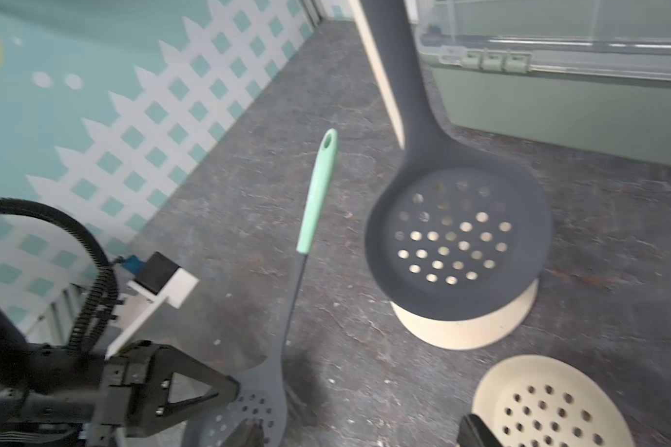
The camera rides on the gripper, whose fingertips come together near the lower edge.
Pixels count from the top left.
lateral and vertical gripper move to the dark perforated utensil seen at column 458, row 227: right: 5.8 cm and up: 1.7 cm
approach-axis distance from the jaw tips to the dark perforated utensil seen at column 458, row 227: 12.0 cm
